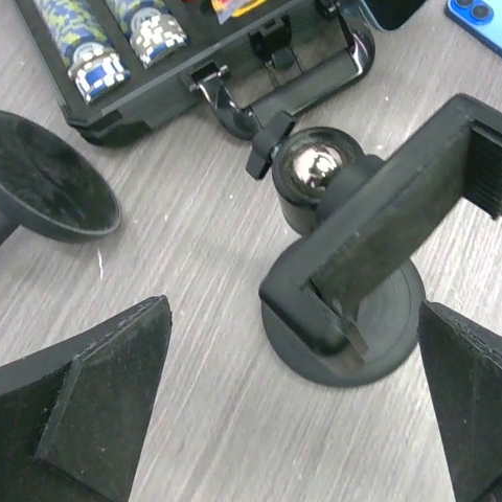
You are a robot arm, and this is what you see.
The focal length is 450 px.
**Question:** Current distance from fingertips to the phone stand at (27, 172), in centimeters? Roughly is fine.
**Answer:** 24 centimeters

